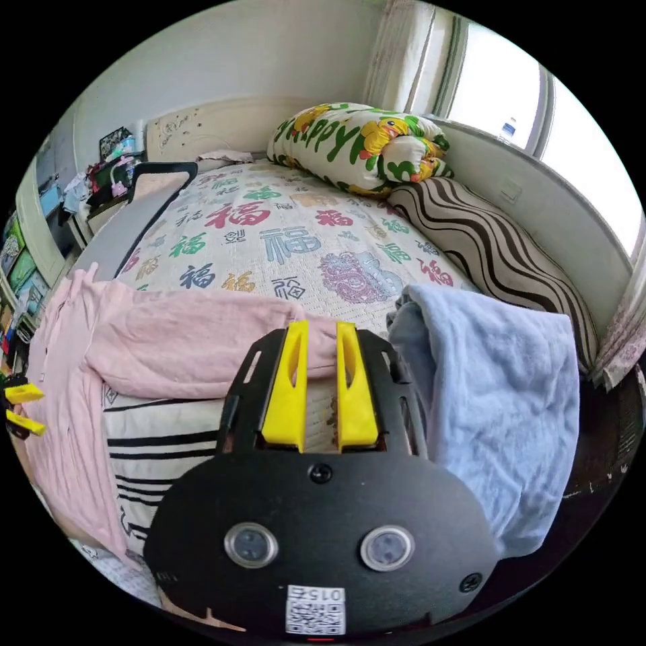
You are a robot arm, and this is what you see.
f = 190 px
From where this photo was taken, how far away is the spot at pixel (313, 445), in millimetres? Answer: Approx. 223 mm
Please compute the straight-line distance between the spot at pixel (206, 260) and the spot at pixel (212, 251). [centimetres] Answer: Approx. 3.7 cm
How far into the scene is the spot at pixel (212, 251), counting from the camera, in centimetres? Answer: Approx. 41.0 cm
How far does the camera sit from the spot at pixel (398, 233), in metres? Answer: Approx. 0.600 m
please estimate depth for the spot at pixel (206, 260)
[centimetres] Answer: Approx. 38.9 cm
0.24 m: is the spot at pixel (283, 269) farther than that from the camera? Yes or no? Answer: Yes
